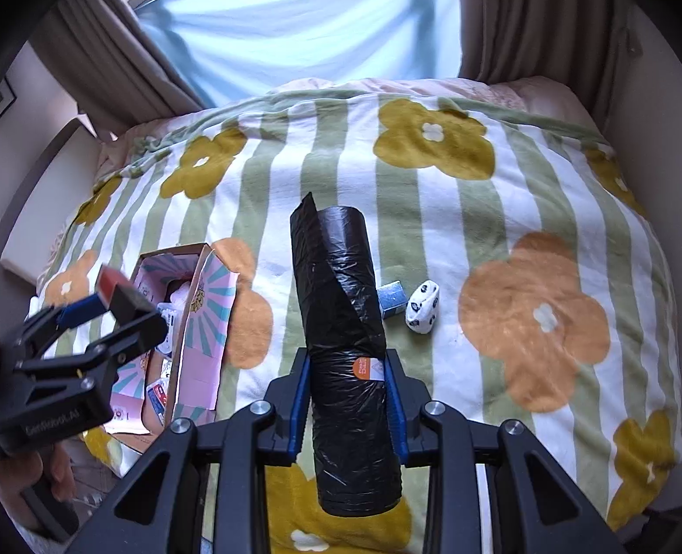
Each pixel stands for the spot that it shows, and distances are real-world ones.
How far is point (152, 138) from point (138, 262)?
724 millimetres

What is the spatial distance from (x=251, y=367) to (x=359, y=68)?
1.010m

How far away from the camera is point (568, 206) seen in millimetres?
314

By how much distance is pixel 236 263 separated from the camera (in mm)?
451

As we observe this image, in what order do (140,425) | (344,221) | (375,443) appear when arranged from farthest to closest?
(140,425) > (344,221) > (375,443)

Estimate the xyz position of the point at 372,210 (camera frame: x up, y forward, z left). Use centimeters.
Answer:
(11.0, 43.5, -5.2)

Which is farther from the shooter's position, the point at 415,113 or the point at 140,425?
the point at 415,113

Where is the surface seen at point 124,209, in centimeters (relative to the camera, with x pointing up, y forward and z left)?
(21.7, 60.9, 66.8)

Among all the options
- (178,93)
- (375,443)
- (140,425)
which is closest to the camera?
(375,443)

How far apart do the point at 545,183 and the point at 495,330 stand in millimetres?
284

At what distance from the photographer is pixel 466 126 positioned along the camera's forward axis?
44.6cm

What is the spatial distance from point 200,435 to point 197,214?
550mm

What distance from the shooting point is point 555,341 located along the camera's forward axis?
290 mm

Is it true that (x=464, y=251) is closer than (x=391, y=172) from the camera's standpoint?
Yes

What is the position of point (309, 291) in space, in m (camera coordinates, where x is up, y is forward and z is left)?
(-0.006, 0.114, 0.013)

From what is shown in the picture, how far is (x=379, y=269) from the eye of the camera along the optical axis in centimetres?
40.6

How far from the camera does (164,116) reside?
77.1cm

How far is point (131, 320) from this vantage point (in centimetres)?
11.8

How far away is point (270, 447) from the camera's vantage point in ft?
0.203

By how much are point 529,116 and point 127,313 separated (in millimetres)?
818

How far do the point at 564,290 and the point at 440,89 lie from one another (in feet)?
1.858

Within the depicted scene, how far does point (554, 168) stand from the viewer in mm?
350

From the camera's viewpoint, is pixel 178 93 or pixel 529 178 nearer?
pixel 529 178
